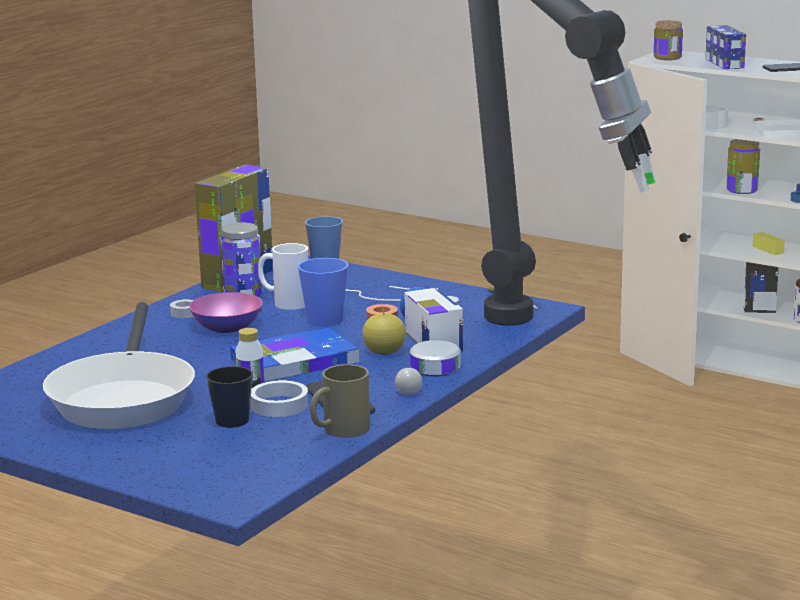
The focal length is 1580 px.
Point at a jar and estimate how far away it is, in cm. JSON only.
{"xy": [241, 258], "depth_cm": 297.5}
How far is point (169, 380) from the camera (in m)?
2.602
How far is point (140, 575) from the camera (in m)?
3.580
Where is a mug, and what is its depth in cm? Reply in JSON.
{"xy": [343, 401], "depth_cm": 238.1}
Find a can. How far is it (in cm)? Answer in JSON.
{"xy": [435, 358], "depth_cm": 261.4}
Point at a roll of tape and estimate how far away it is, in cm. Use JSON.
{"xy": [181, 309], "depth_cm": 291.7}
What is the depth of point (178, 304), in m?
2.952
